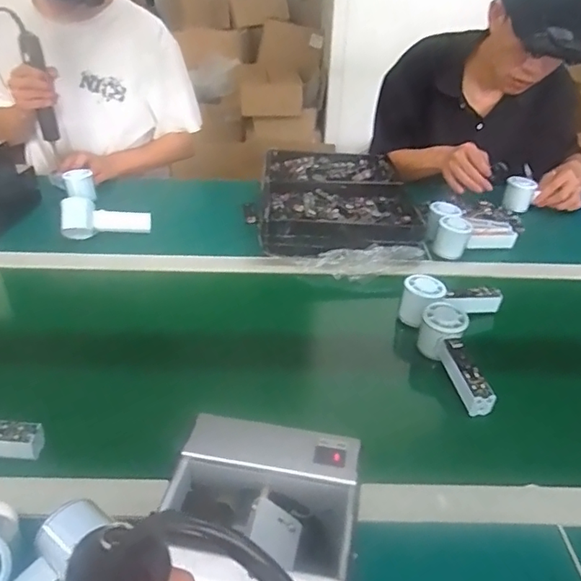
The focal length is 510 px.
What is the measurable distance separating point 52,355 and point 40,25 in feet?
2.60

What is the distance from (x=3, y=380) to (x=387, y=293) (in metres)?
0.60

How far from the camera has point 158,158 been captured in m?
1.28

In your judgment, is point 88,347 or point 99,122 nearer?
point 88,347

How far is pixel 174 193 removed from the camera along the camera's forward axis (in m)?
1.14

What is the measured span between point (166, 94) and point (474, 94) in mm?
693

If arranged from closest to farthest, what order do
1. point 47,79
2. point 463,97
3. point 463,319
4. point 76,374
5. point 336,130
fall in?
point 463,319
point 76,374
point 47,79
point 463,97
point 336,130

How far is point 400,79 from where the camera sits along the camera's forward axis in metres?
1.16

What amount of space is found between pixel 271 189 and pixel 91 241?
40.0 cm

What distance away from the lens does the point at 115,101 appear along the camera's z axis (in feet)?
3.77

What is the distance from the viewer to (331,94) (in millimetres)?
2370

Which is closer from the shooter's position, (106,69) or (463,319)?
(463,319)

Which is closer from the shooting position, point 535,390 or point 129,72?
point 535,390

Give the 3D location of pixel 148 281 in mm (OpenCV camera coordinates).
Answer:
(-242, -15, 874)

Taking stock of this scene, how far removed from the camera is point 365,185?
1016 mm

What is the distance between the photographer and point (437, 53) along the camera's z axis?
1.11 metres

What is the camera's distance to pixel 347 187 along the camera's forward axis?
1.01 m

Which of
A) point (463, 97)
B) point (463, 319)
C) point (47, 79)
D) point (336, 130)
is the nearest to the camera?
point (463, 319)

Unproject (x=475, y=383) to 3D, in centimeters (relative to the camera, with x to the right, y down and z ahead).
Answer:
(21.1, 10.6, 58.5)

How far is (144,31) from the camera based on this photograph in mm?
1128

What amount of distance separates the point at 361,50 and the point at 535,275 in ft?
5.28

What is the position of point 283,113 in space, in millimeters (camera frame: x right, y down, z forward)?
(-32, -830, 2400)

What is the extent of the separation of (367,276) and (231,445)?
521 mm
